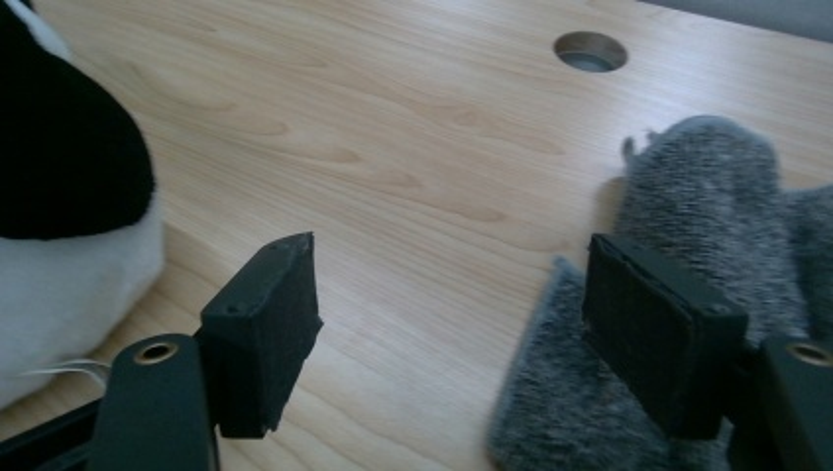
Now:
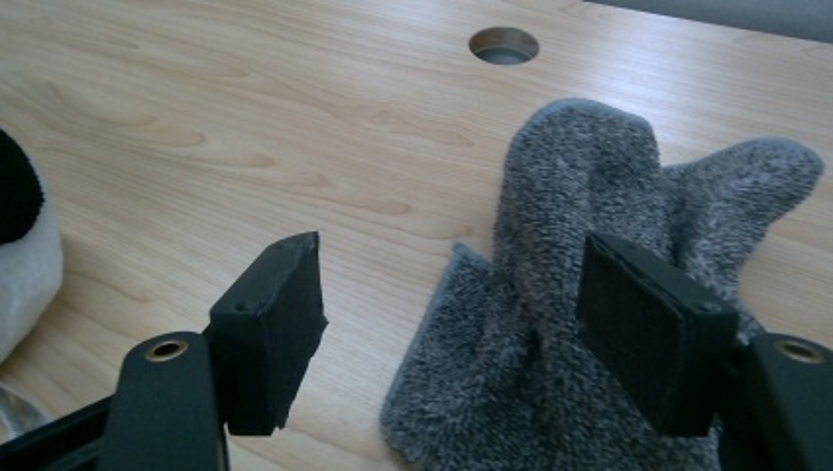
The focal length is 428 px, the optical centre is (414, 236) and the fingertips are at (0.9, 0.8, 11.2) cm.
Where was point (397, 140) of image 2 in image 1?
[485, 143]
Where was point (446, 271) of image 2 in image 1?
[548, 286]
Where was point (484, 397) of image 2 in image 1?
[621, 429]
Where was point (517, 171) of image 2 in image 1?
[648, 190]
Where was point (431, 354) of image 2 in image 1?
[543, 374]
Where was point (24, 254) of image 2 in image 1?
[135, 239]
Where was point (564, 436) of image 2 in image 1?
out of view
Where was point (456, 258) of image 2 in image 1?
[559, 273]
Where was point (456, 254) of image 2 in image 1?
[558, 268]
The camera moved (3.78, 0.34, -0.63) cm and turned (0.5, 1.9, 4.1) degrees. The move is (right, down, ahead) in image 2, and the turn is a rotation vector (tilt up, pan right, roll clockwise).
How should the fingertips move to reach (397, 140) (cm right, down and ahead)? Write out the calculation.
In image 1: (485, 143)
Lens distortion: small
With the camera's turn undone = (485, 143) rotated by (-0.5, -1.9, -4.1) degrees = (464, 143)
Disparity in x = 464 - 397 = 67 px
Pixels from centre = 464 - 414 = 50 px
Depth = (focal length * move right - pixels from centre * move ahead) / disparity = (428 * 3.78 - 50 * (-0.63)) / 67 = (1617.84 - (-31.5)) / 67 = 1649.34 / 67 = 24.6 cm
Right of the camera = (x - centre x) * depth / focal length = (397 - 414) * 24.6 / 428 = -1.0 cm
Down from the camera = (y - centre y) * depth / focal length = (140 - 236) * 24.6 / 428 = -5.5 cm
Offset = (right, down, depth) - fingertips = (-1.0, -5.5, 24.6) - (0.9, 0.8, 11.2) = (-1.9, -6.3, 13.4) cm
Between the fingers? no
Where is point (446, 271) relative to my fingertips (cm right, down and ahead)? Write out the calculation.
In image 1: (548, 286)
Lens distortion: small
With the camera's turn undone = (548, 286) rotated by (-0.5, -1.9, -4.1) degrees = (536, 280)
Disparity in x = 536 - 446 = 90 px
Pixels from centre = 536 - 414 = 122 px
Depth = (focal length * move right - pixels from centre * move ahead) / disparity = (428 * 3.78 - 122 * (-0.63)) / 90 = (1617.84 - (-76.86)) / 90 = 1694.7 / 90 = 18.8 cm
Right of the camera = (x - centre x) * depth / focal length = (446 - 414) * 18.8 / 428 = 1.4 cm
Down from the camera = (y - centre y) * depth / focal length = (271 - 236) * 18.8 / 428 = 1.5 cm
Offset = (right, down, depth) - fingertips = (1.4, 1.5, 18.8) - (0.9, 0.8, 11.2) = (0.5, 0.7, 7.6) cm
Between the fingers? no
